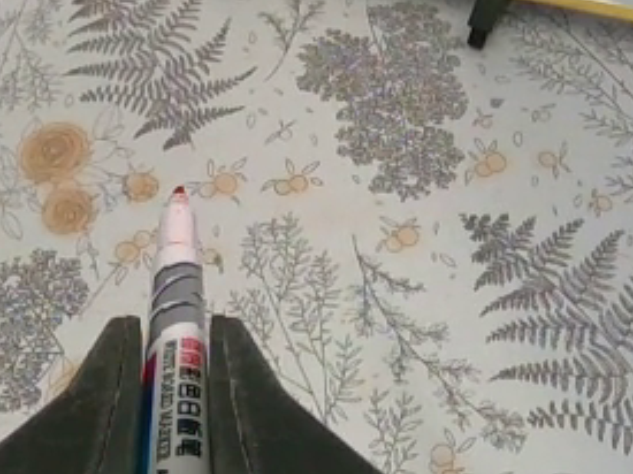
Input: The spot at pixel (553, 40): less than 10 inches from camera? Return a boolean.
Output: false
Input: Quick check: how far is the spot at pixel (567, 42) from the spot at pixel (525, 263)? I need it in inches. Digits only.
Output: 5.4
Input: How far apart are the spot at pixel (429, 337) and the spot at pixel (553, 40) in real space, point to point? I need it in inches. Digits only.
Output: 7.3
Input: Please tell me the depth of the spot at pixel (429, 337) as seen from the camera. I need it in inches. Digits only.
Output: 16.1
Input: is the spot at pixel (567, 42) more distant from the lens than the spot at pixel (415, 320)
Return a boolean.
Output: true
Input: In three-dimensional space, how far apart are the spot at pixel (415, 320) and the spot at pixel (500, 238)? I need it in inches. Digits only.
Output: 2.3
